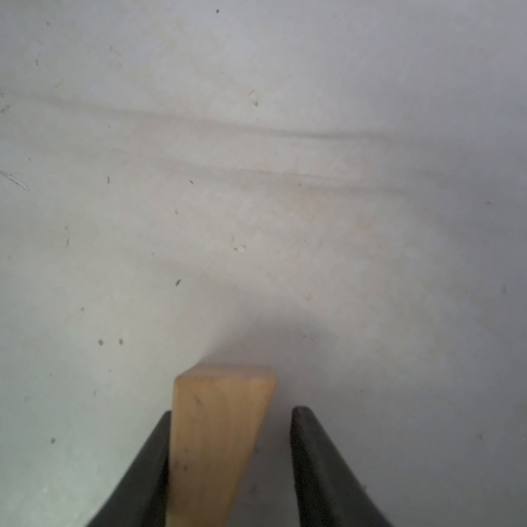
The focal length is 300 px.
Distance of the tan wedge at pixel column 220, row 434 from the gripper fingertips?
1 inch
